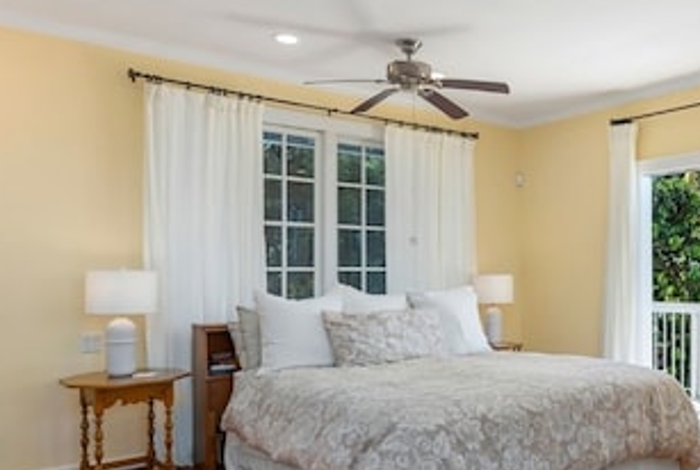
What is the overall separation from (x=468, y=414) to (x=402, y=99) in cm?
313

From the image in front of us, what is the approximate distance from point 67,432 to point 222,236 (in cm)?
141

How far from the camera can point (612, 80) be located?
4637 mm

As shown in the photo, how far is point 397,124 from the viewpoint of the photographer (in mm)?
5176

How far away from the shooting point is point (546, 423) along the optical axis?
108 inches

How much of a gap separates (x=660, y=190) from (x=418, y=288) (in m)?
3.38

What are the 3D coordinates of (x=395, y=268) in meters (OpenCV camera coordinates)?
(0.37, 0.26, 5.10)

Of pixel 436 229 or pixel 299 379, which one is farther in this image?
pixel 436 229

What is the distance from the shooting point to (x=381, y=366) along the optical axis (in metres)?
3.78

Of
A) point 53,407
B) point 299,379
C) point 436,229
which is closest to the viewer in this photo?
point 299,379

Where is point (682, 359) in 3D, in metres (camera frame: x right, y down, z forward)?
(3.00, 1.12, 5.50)

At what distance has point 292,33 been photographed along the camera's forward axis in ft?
13.4

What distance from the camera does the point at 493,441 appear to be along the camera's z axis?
2585 millimetres

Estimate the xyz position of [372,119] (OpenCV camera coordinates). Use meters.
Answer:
(0.21, -0.86, 5.16)

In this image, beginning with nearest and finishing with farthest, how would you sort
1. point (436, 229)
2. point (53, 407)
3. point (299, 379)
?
1. point (299, 379)
2. point (53, 407)
3. point (436, 229)

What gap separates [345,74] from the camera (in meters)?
4.85

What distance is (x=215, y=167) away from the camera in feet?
14.9

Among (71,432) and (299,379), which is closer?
(299,379)

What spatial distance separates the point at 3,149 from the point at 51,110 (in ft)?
1.07

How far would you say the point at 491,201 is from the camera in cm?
576

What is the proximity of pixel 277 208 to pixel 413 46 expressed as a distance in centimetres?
156

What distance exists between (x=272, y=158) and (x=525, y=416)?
283cm
